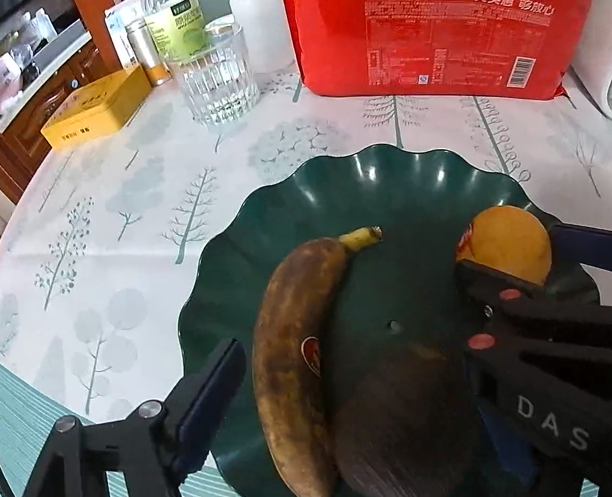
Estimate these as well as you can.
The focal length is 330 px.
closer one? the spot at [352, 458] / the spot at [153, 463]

spot at [153, 463]

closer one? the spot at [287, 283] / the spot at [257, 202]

spot at [287, 283]

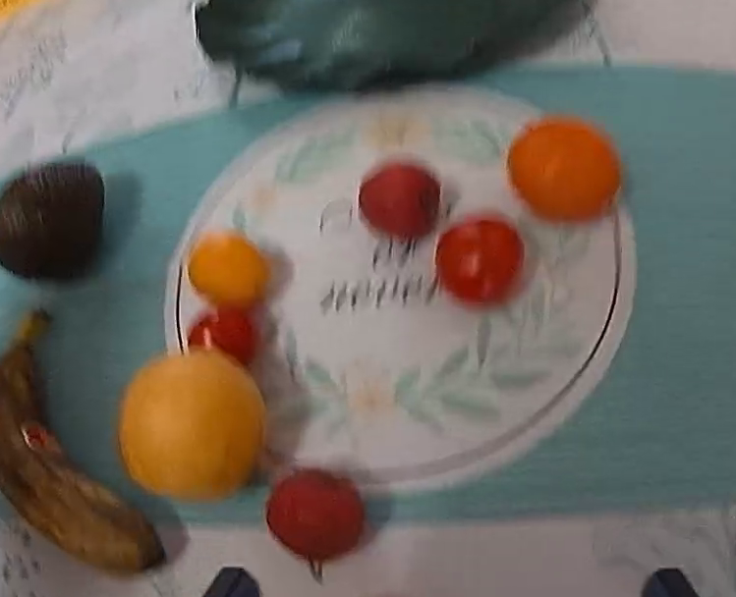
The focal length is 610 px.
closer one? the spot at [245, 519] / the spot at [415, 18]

spot at [245, 519]

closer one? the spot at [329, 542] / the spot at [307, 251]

spot at [329, 542]

